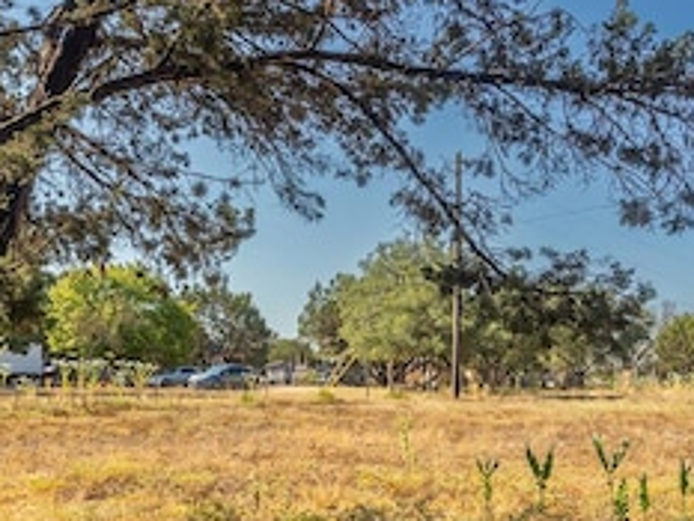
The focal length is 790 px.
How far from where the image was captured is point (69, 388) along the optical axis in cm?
1815

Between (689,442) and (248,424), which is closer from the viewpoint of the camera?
(689,442)

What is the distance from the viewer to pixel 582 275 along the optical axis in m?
4.21

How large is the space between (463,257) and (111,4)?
2.13 metres

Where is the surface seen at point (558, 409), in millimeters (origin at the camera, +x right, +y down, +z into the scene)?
(4620, 3363, 17218)

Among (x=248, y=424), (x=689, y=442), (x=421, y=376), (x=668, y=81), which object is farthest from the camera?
(x=421, y=376)

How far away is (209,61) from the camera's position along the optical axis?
322 cm

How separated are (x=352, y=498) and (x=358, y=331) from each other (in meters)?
29.8

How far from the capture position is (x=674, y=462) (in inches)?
304

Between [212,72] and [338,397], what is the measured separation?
2100cm

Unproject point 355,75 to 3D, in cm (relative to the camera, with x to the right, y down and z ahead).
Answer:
(4, -91, 438)

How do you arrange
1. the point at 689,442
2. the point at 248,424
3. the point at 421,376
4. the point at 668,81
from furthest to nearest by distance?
the point at 421,376, the point at 248,424, the point at 689,442, the point at 668,81

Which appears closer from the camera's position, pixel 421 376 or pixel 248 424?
pixel 248 424

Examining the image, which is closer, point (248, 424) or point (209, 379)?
point (248, 424)

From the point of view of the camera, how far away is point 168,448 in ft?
29.8

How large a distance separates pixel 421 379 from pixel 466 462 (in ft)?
102

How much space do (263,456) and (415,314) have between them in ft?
78.7

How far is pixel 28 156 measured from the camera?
3176mm

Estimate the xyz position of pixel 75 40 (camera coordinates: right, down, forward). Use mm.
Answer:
(-1309, -1012, 4038)

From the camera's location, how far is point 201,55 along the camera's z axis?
3.21 meters

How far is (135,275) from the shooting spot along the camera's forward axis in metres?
4.94

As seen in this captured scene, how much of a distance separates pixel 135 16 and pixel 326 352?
59.9 metres

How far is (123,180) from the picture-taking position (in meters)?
4.73
